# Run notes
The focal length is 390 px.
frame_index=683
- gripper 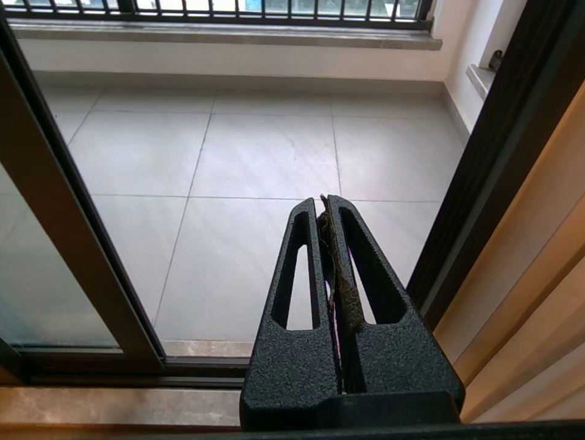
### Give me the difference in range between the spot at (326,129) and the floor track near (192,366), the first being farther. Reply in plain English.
Measured from the camera, the spot at (326,129) sits behind the floor track near (192,366) by 2.6ft.

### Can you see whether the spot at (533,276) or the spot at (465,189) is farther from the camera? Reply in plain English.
Comparing the spot at (533,276) with the spot at (465,189), the object at greater depth is the spot at (465,189).

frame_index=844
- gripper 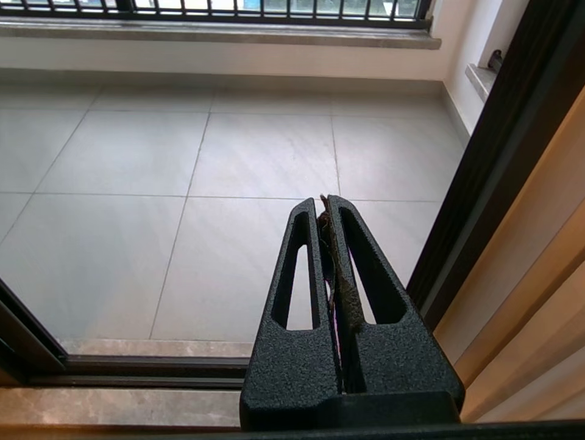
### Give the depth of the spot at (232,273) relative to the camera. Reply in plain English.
The depth at the spot at (232,273) is 4.2ft.

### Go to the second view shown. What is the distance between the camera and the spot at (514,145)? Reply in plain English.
The distance between the camera and the spot at (514,145) comes out to 1.5ft.

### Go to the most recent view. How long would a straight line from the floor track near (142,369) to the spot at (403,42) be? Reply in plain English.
The floor track near (142,369) and the spot at (403,42) are 5.8ft apart.

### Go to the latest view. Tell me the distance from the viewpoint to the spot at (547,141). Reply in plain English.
From the lens, the spot at (547,141) is about 1.4ft away.

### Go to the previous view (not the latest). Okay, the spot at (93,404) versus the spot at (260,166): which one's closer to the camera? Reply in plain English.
Of the spot at (93,404) and the spot at (260,166), the shallower in depth is the spot at (93,404).

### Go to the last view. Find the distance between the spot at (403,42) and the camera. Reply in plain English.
The spot at (403,42) has a depth from the camera of 6.1ft.

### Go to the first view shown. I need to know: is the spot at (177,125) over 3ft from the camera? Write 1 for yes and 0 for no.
1

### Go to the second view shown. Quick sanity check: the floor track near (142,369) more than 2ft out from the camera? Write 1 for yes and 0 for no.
1

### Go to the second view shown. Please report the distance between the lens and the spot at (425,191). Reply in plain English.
The z-distance from the camera to the spot at (425,191) is 5.1ft.

